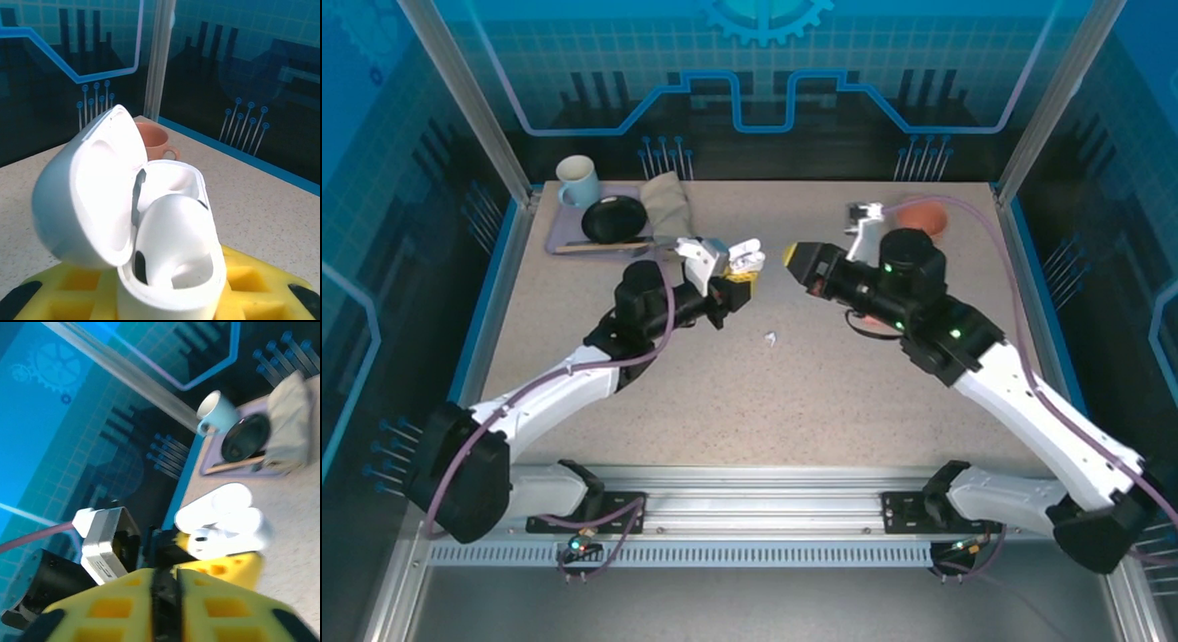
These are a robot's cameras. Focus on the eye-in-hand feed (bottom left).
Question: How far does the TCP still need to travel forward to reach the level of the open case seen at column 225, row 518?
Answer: 91 mm

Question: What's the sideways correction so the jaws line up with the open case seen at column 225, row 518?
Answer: right by 44 mm

